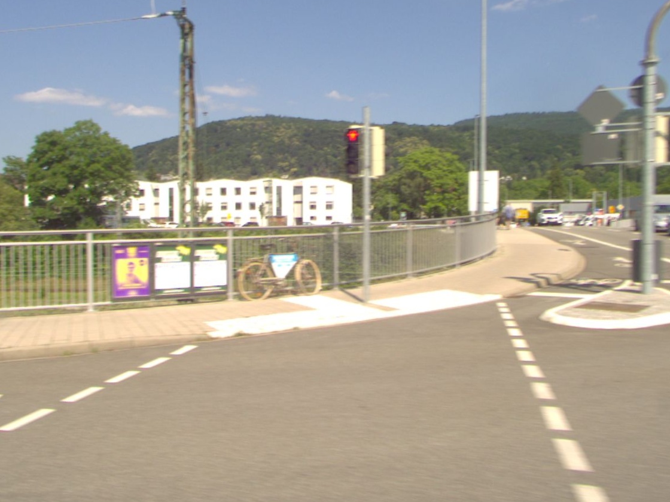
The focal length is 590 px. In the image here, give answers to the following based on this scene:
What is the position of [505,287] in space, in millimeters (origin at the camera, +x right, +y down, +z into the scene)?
(3638, 736, 12922)

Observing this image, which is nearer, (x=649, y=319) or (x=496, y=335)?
(x=496, y=335)

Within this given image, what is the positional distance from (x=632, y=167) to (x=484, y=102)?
776 cm

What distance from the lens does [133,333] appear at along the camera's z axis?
25.2ft

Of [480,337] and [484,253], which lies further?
[484,253]

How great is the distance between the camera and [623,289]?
1203 cm

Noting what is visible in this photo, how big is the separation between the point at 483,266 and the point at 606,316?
24.8 feet

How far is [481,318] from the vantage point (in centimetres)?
927

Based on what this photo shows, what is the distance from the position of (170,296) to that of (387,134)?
4757 millimetres

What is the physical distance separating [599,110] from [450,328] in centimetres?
549

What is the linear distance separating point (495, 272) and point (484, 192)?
4.08 metres

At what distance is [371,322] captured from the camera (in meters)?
9.19

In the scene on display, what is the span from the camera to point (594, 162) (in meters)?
11.2

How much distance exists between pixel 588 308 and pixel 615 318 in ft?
3.20

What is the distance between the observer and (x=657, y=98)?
35.1ft

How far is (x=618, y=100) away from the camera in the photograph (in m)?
11.0

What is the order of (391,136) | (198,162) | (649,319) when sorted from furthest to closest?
(198,162) → (391,136) → (649,319)

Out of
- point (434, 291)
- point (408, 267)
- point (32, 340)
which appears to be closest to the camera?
point (32, 340)

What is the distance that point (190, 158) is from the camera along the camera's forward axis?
19015 mm

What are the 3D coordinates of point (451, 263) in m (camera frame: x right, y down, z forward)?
(3.01, 0.32, 15.56)

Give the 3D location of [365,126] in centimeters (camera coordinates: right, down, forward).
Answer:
(53, -212, 1046)

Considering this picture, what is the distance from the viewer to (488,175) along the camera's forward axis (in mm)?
18426

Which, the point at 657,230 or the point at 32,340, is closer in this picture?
the point at 32,340
